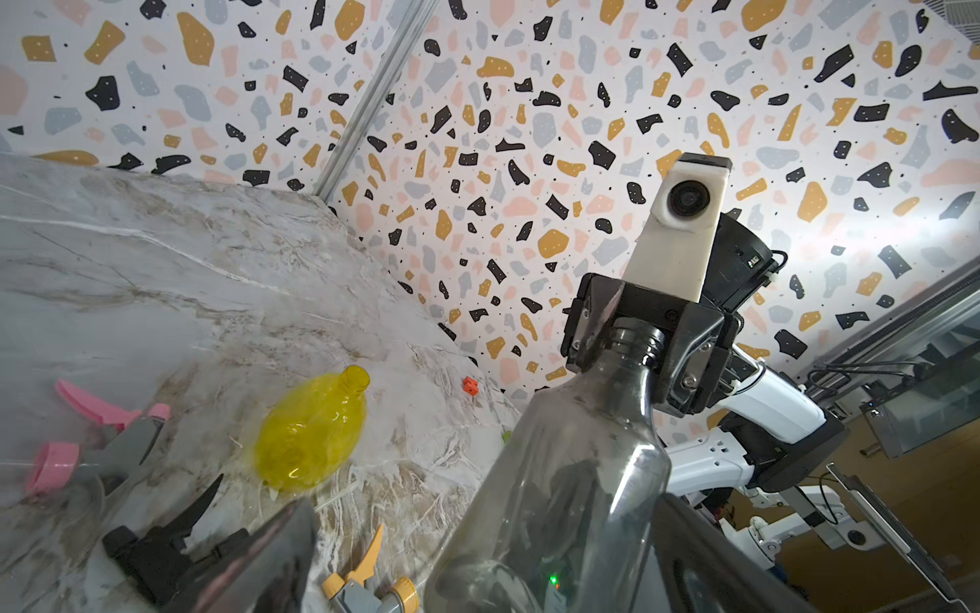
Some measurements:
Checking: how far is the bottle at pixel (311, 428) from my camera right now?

33.1 centimetres

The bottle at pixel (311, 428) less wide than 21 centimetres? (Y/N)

Y

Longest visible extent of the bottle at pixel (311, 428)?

14.1 centimetres

